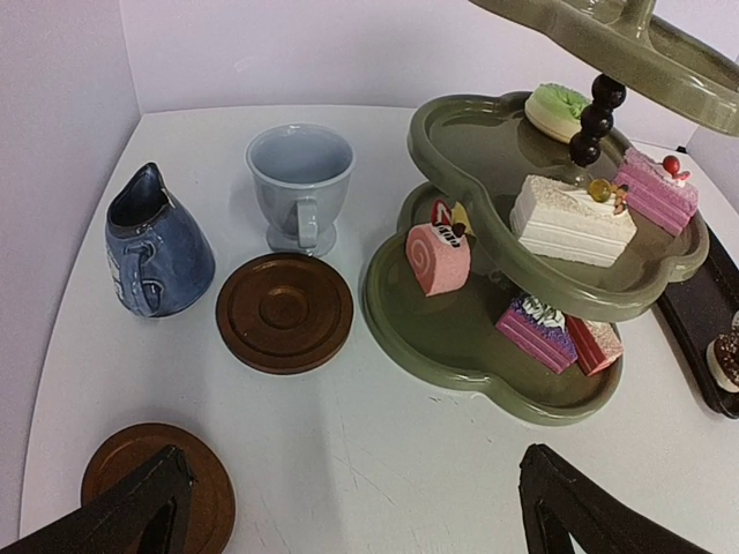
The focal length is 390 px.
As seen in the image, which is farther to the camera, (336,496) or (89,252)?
(89,252)

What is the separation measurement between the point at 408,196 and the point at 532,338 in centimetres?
20.2

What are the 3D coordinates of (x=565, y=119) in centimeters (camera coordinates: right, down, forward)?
(16.4, -11.9, 26.7)

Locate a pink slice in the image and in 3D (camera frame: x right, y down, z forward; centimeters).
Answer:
(654, 195), at (21.1, -5.3, 22.3)

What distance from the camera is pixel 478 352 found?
30.2cm

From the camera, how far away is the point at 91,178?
361mm

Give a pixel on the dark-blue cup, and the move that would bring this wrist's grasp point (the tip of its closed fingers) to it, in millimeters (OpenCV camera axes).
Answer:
(157,244), offset (-144, -71, 163)

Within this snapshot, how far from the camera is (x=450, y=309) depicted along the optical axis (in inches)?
12.85

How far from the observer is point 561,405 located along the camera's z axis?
274mm

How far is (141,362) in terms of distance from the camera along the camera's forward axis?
0.880 feet

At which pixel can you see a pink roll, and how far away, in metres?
(439,259), 0.307 metres

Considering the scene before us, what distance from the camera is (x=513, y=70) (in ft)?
1.78

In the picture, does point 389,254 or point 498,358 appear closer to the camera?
point 498,358

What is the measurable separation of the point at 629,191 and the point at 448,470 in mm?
240

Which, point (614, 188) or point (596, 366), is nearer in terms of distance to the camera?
point (614, 188)

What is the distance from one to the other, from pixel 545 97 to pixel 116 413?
42.0 centimetres

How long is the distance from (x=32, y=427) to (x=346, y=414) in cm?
25.2

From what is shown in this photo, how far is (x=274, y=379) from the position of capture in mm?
277

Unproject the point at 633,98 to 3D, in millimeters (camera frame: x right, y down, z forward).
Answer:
(543, -339, 594)

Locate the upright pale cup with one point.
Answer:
(301,179)

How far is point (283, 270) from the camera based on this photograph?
32.6 cm

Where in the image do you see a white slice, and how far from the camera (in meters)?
(572,219), 0.180 meters
